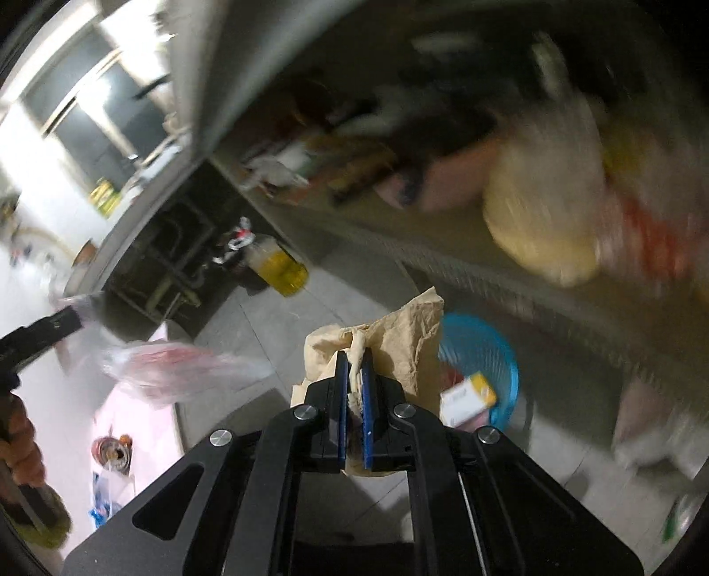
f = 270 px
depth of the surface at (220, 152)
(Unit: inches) about 30.8 inches
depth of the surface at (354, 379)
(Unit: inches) about 4.0 inches
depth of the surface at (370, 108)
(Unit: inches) about 30.6 inches
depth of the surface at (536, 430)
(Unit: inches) about 15.4 inches
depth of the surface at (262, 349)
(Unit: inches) about 41.0 inches
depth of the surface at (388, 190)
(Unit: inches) about 13.3 inches
